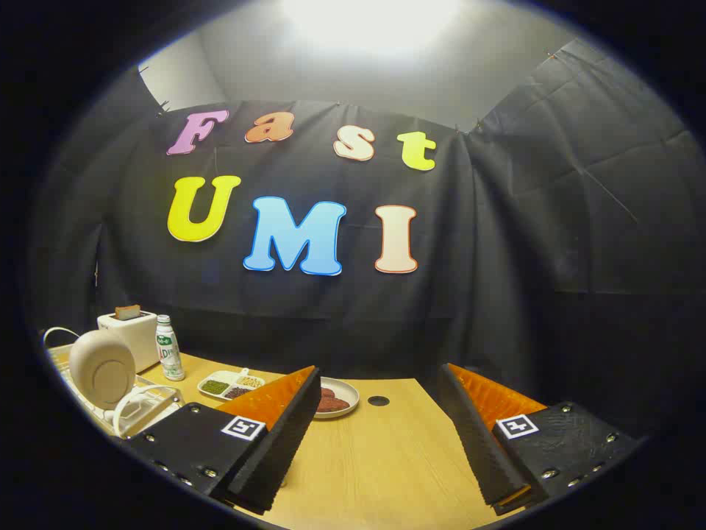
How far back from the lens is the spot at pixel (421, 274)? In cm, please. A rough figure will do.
93 centimeters.
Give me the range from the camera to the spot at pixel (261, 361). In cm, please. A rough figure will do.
76 centimeters.
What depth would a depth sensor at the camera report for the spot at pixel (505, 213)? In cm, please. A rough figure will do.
81 centimeters.
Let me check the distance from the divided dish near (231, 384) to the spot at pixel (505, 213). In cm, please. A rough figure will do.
114 centimeters.
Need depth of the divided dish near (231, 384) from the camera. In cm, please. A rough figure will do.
47 centimeters.
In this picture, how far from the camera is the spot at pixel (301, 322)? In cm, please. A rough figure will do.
82 centimeters.
